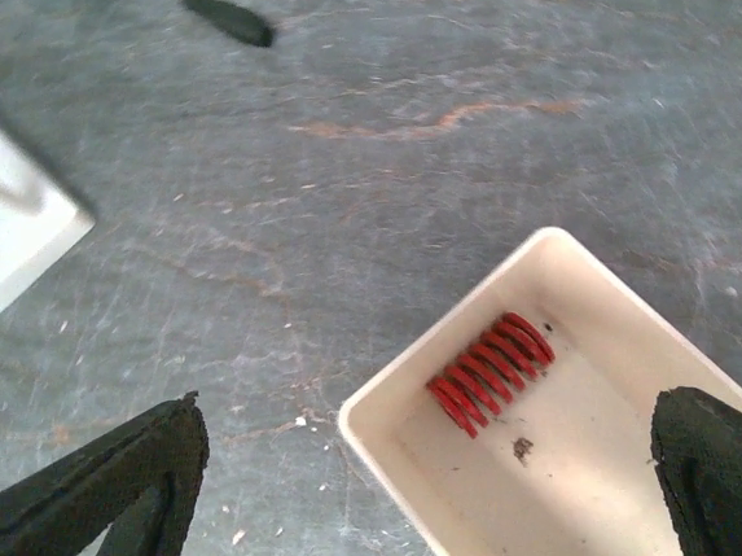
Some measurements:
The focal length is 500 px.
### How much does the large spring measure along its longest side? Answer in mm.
50 mm

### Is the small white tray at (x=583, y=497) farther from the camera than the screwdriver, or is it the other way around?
the screwdriver

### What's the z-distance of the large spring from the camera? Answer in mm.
212 mm

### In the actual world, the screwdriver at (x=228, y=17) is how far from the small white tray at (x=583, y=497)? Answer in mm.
338 mm

